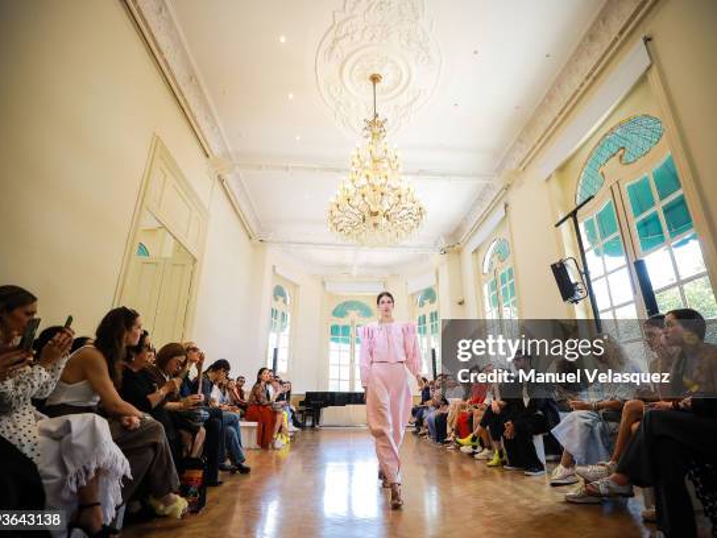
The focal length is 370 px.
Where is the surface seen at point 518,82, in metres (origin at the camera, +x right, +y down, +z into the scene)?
(2.14, -2.48, 4.88)

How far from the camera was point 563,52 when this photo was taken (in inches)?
174

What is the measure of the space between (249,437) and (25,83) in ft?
15.4

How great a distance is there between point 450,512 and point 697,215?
3001mm

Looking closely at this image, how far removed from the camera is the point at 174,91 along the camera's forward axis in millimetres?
4532

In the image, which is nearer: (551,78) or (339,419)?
(551,78)

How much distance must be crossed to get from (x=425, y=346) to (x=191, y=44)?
8.82 meters

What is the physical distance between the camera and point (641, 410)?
2181 millimetres

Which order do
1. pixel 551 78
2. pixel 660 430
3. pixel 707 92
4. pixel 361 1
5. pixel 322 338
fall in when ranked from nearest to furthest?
pixel 660 430, pixel 707 92, pixel 361 1, pixel 551 78, pixel 322 338

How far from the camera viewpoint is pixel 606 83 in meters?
4.00

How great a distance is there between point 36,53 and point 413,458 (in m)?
5.07

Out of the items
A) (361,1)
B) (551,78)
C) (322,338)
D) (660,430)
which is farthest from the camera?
(322,338)

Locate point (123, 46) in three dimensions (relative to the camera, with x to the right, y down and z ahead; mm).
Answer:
(-2206, -2087, 3549)

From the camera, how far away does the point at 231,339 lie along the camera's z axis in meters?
7.30

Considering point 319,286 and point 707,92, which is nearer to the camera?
point 707,92

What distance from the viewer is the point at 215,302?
638 centimetres

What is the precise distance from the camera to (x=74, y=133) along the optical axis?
9.52 ft

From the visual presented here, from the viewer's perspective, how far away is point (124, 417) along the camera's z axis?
1.81m

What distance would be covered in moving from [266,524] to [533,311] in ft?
16.0

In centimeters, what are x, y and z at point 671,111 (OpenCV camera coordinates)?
(275, -138, 317)

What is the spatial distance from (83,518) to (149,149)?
364 centimetres

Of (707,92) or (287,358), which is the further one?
(287,358)

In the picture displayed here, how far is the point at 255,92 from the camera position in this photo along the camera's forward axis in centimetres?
516
